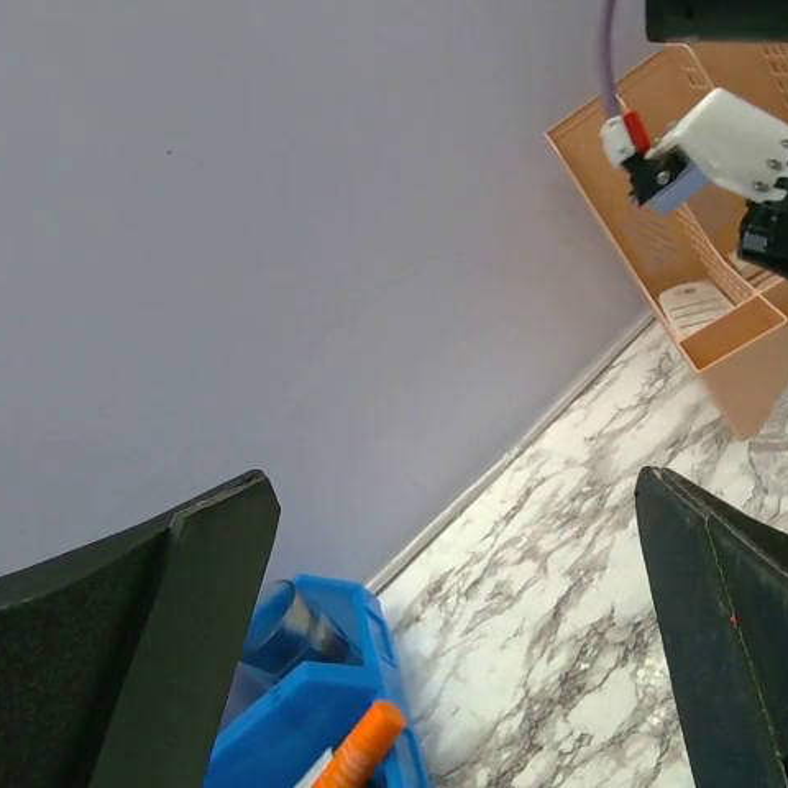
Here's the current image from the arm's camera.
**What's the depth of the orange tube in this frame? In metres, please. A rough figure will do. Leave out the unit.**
0.46

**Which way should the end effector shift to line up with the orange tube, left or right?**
left

